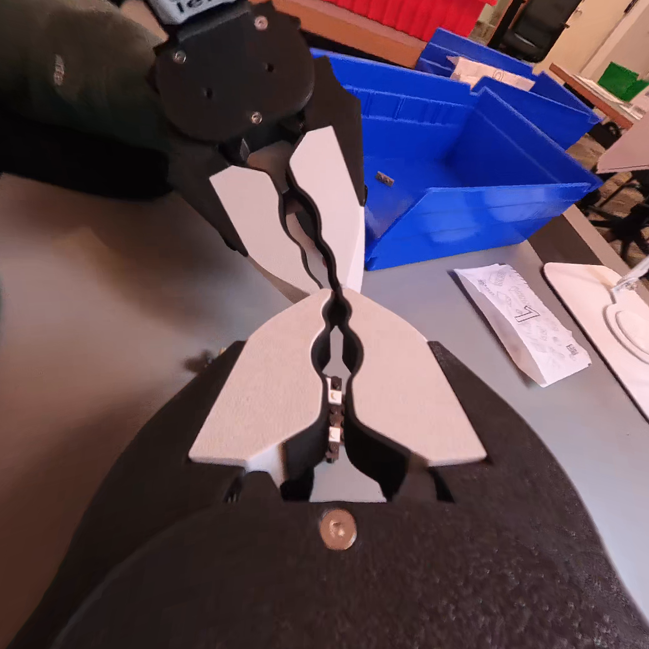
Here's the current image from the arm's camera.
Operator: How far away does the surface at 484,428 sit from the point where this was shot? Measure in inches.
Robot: 2.7 in.
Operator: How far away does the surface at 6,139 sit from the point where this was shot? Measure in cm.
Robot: 23.8 cm.
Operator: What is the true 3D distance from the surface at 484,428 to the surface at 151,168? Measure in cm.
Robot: 31.5 cm.
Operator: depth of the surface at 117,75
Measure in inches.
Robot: 8.3 in.
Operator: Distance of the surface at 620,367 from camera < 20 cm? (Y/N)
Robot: N.
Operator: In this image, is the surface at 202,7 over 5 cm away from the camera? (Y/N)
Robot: Y.
